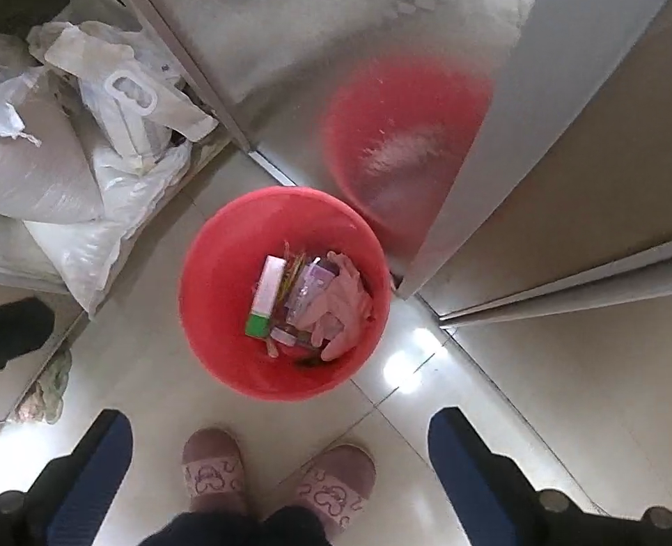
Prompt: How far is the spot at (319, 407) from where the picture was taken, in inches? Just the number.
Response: 23.8

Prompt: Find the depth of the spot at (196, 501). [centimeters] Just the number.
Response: 52.2

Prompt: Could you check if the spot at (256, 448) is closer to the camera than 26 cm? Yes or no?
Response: No

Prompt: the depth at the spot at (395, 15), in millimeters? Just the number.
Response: 106

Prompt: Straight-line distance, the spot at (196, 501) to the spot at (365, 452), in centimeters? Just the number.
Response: 26.2

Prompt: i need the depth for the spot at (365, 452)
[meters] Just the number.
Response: 0.591

